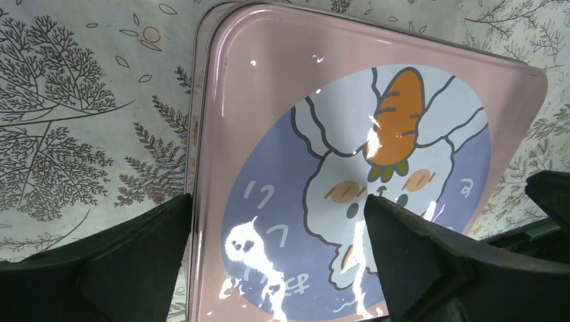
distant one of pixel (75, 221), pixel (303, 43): pixel (75, 221)
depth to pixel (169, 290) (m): 0.118
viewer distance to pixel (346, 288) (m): 0.189
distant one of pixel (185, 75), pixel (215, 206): pixel (185, 75)
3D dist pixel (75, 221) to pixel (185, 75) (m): 0.107
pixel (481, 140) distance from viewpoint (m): 0.169
